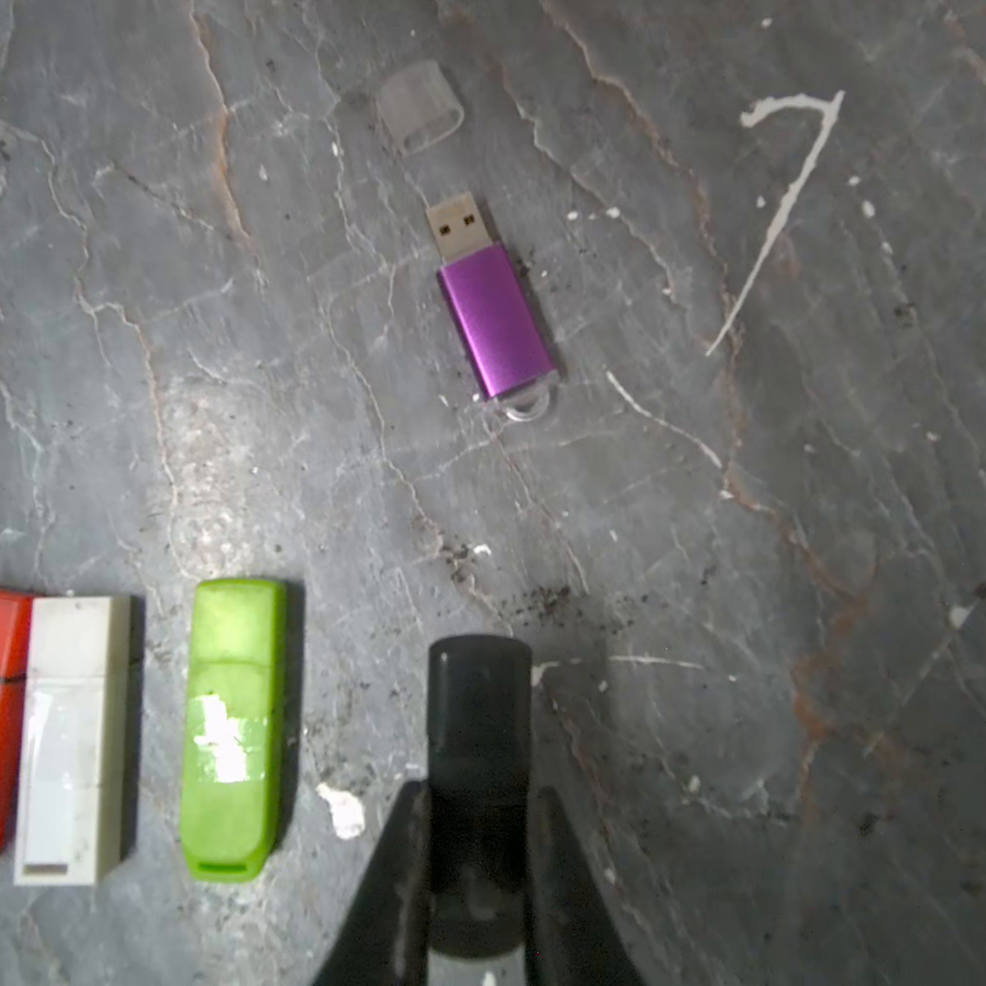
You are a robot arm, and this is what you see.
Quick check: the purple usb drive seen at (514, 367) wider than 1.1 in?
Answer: Nope
